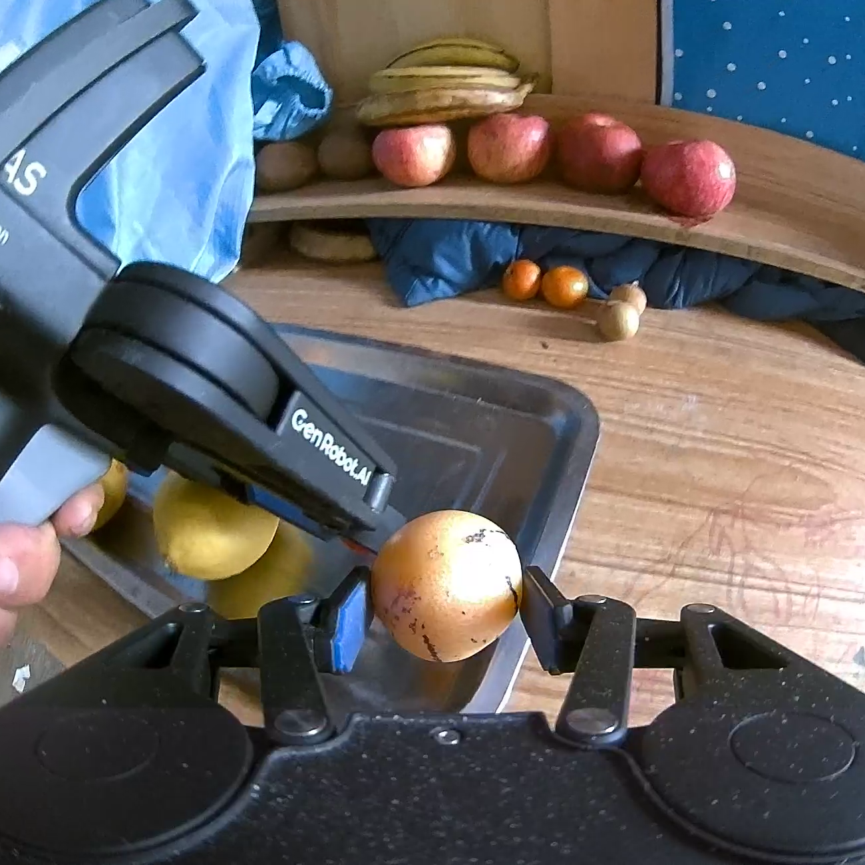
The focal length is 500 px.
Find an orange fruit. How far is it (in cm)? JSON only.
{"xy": [448, 591], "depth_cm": 11.9}
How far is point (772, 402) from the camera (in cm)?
25.6
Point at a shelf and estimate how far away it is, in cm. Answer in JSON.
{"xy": [774, 220], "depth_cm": 29.2}
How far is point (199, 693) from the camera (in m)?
0.063
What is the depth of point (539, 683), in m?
0.169
